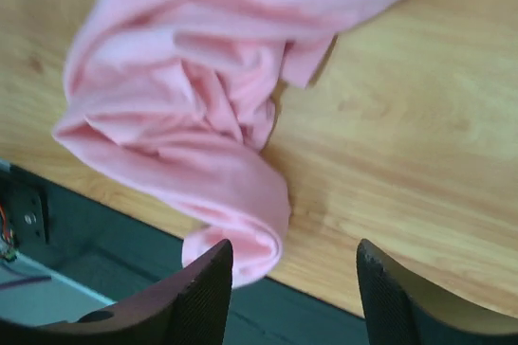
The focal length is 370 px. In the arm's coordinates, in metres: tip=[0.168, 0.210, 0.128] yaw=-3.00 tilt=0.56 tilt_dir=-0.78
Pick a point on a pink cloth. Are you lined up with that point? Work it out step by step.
Pink cloth: pixel (178, 59)
Where the gripper would land: (360, 160)
Error right in the image ≈ -0.105 m
Error up in the image ≈ 0.066 m
Image right, in the arm's axes = (cos(yaw), sin(yaw)) = (cos(-3.00), sin(-3.00)) = (-0.990, -0.141)
Image up, in the arm's axes = (-sin(yaw), cos(yaw)) = (0.141, -0.990)
Move = error right * image right + error up * image up = -0.105 * (-0.990, -0.141) + 0.066 * (0.141, -0.990) = (0.113, -0.051) m
Goal = tip + move = (0.168, 0.210) + (0.113, -0.051) = (0.281, 0.159) m
Length of the move = sqrt(0.113^2 + (-0.051)^2) = 0.124 m
Lined up (within 0.02 m)? 0.124 >= 0.02, so no
